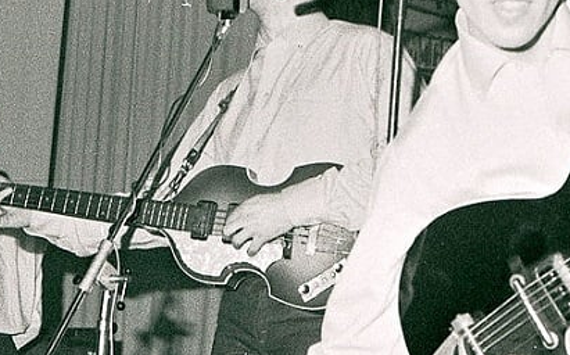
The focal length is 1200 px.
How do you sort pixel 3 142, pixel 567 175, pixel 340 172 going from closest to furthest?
pixel 567 175, pixel 340 172, pixel 3 142

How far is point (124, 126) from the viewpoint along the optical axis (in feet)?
23.0

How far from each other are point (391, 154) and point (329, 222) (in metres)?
1.32

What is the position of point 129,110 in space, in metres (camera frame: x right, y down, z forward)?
(-0.92, -0.40, 7.05)

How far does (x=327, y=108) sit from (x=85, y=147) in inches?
138

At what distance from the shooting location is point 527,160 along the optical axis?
2.11 meters

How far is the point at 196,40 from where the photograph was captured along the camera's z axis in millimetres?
7245

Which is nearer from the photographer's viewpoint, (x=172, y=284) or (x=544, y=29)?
(x=544, y=29)

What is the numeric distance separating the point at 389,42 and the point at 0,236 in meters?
1.87

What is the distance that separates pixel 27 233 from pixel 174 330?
2533 mm

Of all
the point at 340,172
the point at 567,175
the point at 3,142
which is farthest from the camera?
the point at 3,142

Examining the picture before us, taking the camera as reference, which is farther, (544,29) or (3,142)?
(3,142)

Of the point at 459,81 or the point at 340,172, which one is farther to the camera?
the point at 340,172

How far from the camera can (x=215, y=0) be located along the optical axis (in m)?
3.39

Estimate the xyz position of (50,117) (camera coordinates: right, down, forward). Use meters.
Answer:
(-1.31, -0.34, 6.69)

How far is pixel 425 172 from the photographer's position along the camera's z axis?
2.16 meters

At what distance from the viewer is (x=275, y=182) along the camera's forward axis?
3.73 metres

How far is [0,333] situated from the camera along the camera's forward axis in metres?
4.51

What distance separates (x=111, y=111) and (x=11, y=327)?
2.67m

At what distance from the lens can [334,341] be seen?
206 cm

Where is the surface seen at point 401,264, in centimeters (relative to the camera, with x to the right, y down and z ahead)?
(21, 15, 214)

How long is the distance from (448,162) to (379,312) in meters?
0.30

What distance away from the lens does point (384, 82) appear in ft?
11.6
